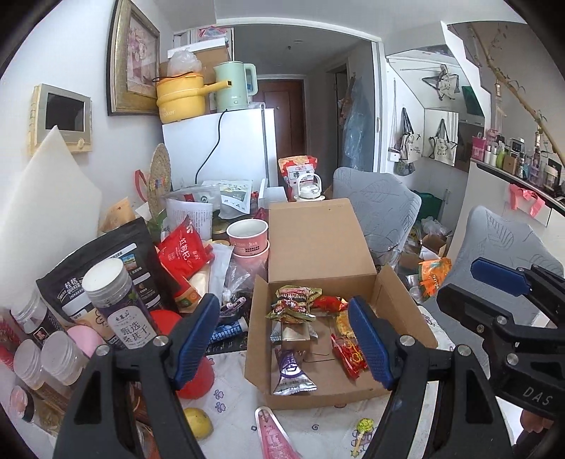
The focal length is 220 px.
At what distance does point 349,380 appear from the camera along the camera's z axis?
0.30 meters

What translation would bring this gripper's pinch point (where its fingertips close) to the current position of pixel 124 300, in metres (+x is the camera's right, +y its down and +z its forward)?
(-0.160, 0.028, 0.041)

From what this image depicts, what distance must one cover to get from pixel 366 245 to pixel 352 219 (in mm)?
90

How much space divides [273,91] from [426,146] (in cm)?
264.4

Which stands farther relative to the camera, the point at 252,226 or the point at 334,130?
the point at 334,130

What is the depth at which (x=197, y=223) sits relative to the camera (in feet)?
1.66

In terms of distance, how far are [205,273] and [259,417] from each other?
313 mm

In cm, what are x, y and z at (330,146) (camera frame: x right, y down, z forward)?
(72.2, -136.6, 295.2)

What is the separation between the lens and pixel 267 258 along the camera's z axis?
1.523ft

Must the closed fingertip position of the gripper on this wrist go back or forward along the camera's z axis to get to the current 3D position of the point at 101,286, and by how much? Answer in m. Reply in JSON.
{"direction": "forward", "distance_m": 0.021}

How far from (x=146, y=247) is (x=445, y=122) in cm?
275.5

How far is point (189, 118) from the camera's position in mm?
767

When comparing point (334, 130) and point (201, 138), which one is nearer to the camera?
point (201, 138)

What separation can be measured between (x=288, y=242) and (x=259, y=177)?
0.58m

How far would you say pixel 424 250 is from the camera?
4.593 ft

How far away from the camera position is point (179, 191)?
1.764 ft

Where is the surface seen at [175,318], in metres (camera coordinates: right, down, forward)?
(-0.152, 0.113, 0.269)

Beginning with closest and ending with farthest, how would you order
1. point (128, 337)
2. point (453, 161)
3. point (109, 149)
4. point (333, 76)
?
point (128, 337) < point (109, 149) < point (453, 161) < point (333, 76)

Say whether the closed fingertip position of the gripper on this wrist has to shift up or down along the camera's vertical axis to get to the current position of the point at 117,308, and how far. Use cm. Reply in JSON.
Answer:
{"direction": "down", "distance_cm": 3.6}

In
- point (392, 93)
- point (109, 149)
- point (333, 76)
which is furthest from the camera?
point (333, 76)

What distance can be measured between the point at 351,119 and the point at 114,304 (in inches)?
88.50

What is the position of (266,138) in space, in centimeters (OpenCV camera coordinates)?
(-6.8, -44.9, 90.0)

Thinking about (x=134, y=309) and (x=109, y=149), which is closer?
(x=134, y=309)

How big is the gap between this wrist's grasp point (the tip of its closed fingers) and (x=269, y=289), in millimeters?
302

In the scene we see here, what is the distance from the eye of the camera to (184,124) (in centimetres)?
77.3

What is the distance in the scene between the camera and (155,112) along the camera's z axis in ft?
2.49

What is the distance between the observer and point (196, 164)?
0.87 metres
